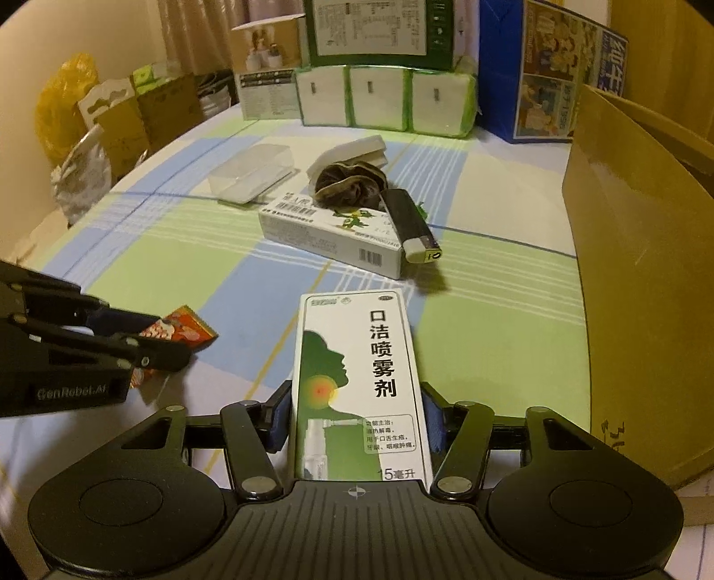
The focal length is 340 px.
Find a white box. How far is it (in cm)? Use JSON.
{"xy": [360, 238], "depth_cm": 22.2}
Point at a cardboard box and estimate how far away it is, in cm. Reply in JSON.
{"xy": [358, 409], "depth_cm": 11.9}
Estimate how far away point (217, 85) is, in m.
1.16
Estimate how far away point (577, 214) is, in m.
0.24
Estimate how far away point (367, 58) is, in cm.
35.5
